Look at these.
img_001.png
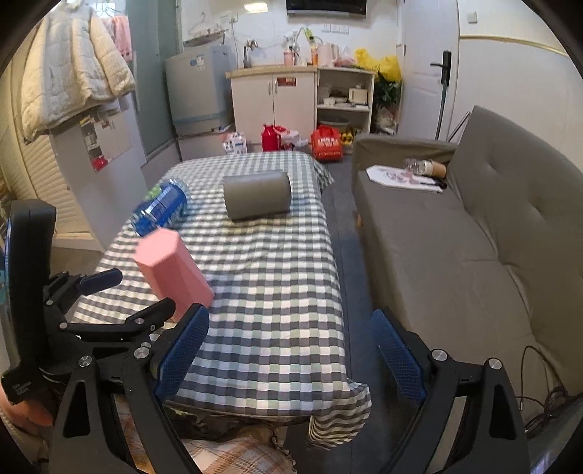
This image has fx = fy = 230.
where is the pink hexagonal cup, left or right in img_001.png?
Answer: left
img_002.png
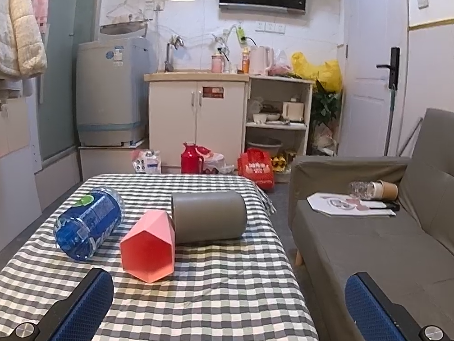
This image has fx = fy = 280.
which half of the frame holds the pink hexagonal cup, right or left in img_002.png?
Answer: left
